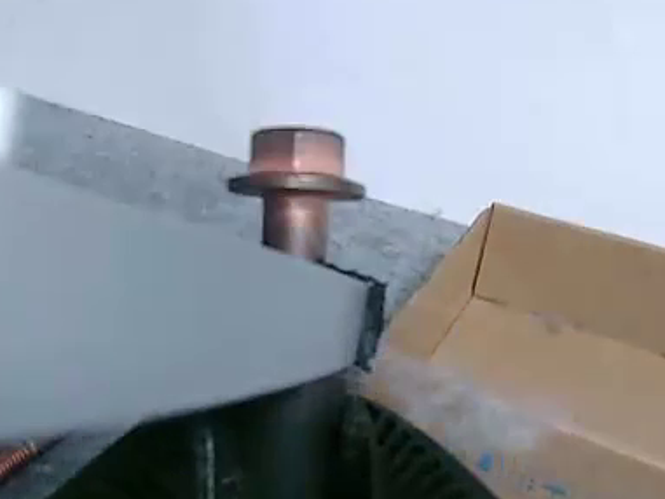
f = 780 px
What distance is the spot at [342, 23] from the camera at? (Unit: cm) 47.5 cm.
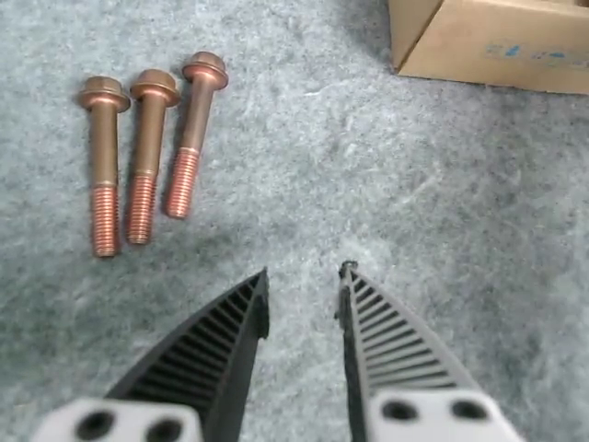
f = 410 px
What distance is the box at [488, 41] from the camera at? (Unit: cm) 19.0 cm.
